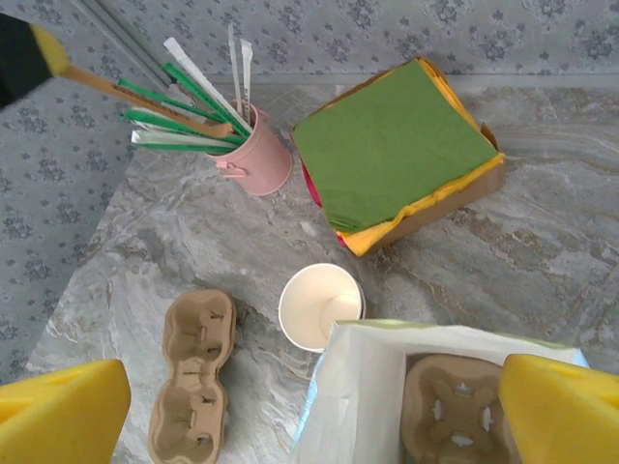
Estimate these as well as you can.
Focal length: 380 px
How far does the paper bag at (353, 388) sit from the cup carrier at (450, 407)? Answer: 20.7 cm
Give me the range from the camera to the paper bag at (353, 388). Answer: 23.9 cm
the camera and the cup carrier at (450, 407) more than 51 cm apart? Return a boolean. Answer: false
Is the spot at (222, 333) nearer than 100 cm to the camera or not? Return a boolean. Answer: true
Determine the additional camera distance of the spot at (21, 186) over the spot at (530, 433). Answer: 56.0 cm
